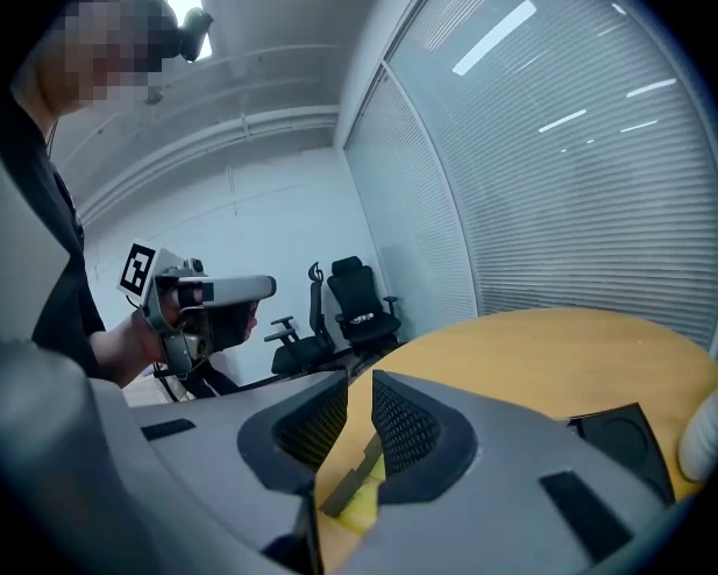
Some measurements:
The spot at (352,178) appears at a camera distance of 1774 mm.
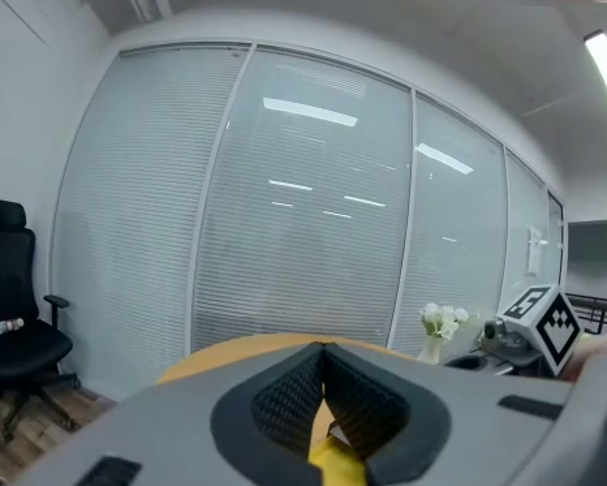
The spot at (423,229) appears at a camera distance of 1051 mm.
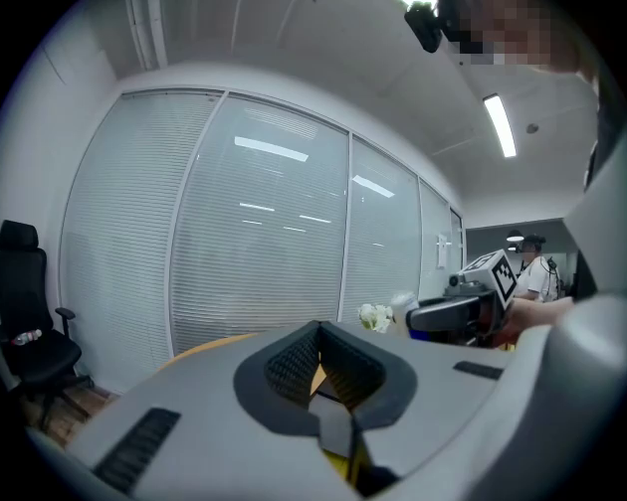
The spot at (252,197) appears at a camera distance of 835 mm.
